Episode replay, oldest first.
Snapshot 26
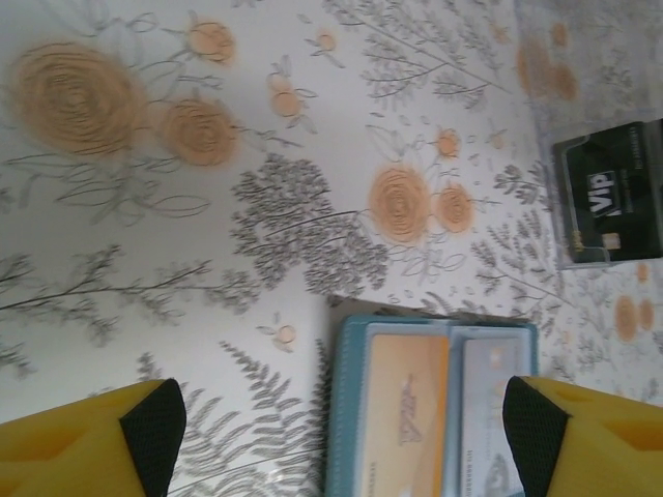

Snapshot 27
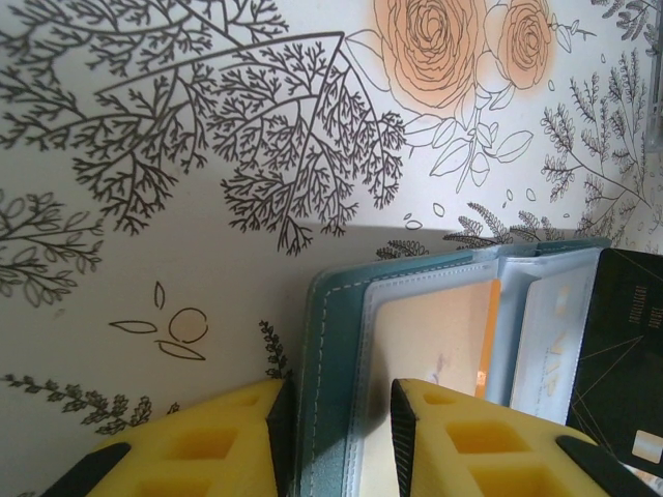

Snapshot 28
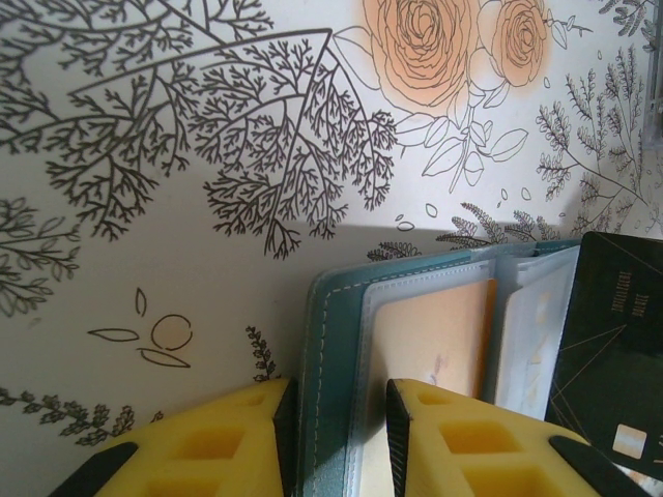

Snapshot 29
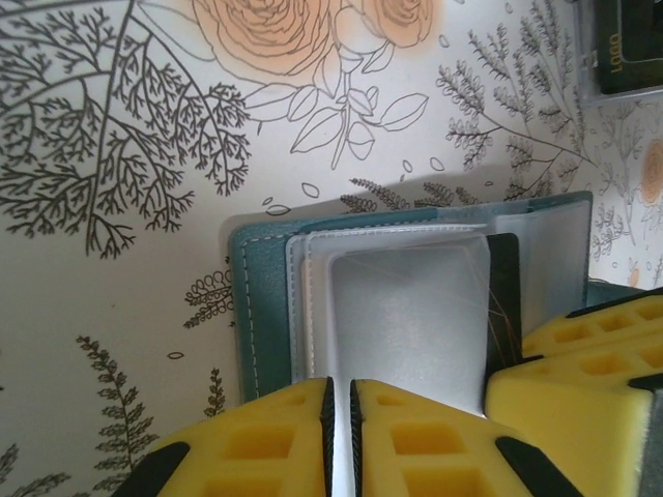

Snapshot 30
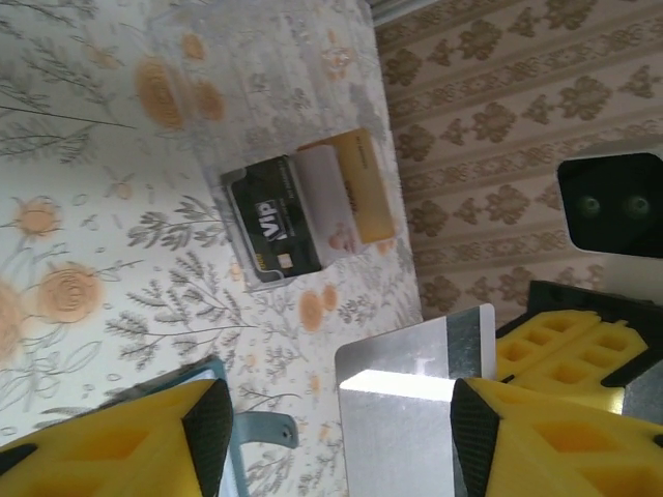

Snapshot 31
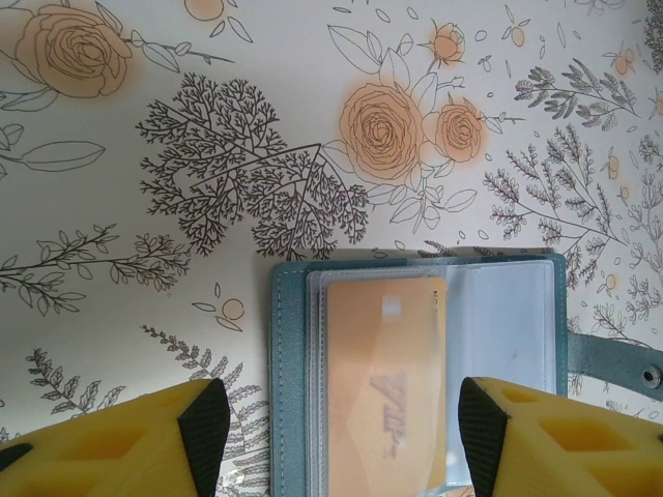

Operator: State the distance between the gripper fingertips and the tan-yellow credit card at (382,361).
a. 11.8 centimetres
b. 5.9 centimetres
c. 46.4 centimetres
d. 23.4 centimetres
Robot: b.
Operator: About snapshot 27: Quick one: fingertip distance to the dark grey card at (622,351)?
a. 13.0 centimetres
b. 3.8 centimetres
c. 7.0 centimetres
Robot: a.
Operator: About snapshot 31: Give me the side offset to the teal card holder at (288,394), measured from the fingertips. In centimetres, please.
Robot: 1.8 centimetres to the left
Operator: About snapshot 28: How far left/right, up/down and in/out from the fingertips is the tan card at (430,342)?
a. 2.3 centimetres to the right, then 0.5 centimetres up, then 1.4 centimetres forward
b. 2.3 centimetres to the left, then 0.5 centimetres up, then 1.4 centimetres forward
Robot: a.
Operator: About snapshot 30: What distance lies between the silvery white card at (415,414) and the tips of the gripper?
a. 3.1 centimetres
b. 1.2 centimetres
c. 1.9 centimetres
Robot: a.
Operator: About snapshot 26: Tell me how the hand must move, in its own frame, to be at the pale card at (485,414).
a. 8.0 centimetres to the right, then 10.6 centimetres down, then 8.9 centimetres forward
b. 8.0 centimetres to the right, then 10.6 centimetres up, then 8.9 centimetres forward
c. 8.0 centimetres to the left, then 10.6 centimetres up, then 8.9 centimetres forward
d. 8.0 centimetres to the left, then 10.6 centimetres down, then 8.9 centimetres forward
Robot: a.
